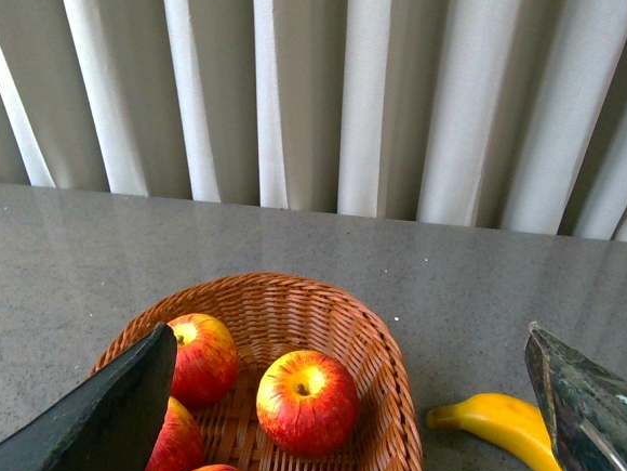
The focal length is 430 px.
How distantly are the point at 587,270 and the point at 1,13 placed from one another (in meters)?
0.885

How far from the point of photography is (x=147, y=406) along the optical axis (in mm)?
83

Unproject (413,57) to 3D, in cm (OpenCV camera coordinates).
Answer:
(13.3, -23.6, 58.1)

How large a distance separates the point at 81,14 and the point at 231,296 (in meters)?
0.463

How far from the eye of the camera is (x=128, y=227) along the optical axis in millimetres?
661

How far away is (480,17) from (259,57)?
0.909 feet

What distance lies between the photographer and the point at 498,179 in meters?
0.651

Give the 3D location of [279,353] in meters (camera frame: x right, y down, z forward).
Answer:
(-0.032, 0.111, 0.402)

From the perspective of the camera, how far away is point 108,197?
762 mm

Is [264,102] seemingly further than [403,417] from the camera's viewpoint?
Yes

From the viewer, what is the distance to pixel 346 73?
0.587 metres

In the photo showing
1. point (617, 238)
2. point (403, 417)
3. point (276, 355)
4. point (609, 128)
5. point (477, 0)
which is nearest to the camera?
point (403, 417)

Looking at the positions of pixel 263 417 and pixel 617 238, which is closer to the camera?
pixel 263 417

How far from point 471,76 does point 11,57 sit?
2.167ft

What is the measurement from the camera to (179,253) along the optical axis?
23.34 inches

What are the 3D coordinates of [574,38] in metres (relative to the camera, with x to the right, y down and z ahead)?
(0.315, -0.237, 0.527)

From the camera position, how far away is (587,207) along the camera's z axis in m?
0.644

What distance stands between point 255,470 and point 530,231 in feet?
1.797

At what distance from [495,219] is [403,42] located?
0.311m

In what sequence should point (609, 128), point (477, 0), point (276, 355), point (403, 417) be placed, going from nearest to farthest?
point (403, 417), point (276, 355), point (477, 0), point (609, 128)

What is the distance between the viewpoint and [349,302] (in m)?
0.383

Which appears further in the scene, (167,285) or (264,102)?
(264,102)

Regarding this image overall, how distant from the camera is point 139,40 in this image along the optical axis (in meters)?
0.635
